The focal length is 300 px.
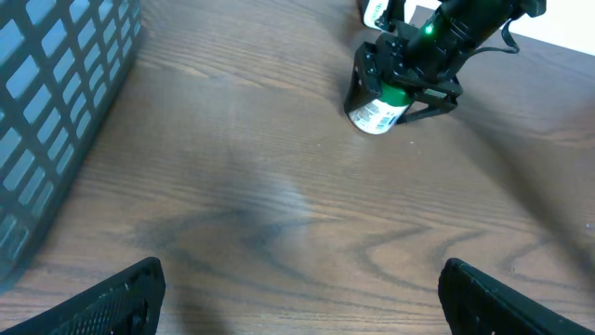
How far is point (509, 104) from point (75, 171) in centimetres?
67.2

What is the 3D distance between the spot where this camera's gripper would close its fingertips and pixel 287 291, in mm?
208

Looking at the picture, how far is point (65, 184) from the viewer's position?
0.854 ft

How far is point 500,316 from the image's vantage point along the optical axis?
65 mm

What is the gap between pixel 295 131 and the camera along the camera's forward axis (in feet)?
1.265

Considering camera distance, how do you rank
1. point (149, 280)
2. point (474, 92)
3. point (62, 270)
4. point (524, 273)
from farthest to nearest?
point (474, 92)
point (524, 273)
point (62, 270)
point (149, 280)

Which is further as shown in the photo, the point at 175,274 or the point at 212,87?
the point at 212,87

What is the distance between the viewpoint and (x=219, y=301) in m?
0.266

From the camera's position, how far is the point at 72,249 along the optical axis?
0.255m

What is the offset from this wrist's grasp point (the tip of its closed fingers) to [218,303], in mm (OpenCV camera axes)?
(-71, 86, 170)

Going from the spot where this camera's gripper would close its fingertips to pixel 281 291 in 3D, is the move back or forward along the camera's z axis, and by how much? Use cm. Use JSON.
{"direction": "forward", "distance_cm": 18.9}

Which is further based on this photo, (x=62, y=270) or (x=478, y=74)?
(x=478, y=74)

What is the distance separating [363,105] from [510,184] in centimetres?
26.6

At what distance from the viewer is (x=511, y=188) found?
0.442m

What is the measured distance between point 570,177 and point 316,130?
44.2 cm

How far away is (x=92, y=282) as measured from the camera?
247 mm

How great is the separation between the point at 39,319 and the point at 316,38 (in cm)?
50.8

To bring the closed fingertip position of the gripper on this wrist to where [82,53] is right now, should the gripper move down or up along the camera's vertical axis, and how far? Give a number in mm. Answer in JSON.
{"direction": "up", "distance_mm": 121}

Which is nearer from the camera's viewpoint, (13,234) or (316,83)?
(13,234)

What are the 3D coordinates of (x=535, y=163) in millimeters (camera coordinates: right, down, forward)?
(386, -8, 488)

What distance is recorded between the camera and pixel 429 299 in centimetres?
32.1

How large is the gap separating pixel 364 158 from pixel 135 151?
0.270 m

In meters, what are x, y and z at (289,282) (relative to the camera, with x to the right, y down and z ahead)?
(-0.010, 0.110, 0.291)

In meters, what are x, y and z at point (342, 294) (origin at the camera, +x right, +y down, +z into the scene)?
(0.043, 0.126, 0.299)

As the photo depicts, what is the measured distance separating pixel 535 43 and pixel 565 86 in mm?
146

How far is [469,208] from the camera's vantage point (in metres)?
0.399

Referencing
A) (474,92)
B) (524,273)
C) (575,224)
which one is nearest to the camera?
(524,273)
